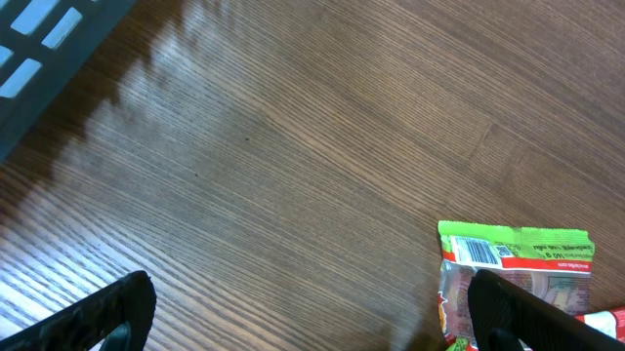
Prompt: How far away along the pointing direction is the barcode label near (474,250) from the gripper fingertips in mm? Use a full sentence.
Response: The fingertips would draw level with the barcode label near (474,250) after a forward move of 132 mm.

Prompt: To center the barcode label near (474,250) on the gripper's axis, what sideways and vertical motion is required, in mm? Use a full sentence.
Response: In the tool frame, pointing the fingers straight at the barcode label near (474,250) calls for a shift of 130 mm right and 93 mm down.

